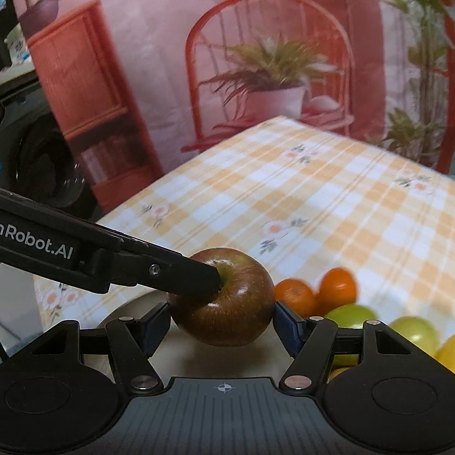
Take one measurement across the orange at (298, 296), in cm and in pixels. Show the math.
True size: about 3.5 cm
Opposite edges: (278, 282), (315, 308)
Size in the image = sqrt((315 - 278)^2 + (308 - 282)^2) = 45 px
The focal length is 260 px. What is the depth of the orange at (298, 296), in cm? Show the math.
Distance from the camera = focal length * true size / size in the image = 260 * 3.5 / 45 = 20.2 cm
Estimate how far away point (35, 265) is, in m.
0.067
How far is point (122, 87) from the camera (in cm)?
47.7
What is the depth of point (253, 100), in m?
0.544
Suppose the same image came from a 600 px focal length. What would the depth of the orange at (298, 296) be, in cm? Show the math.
Distance from the camera = focal length * true size / size in the image = 600 * 3.5 / 45 = 46.7 cm
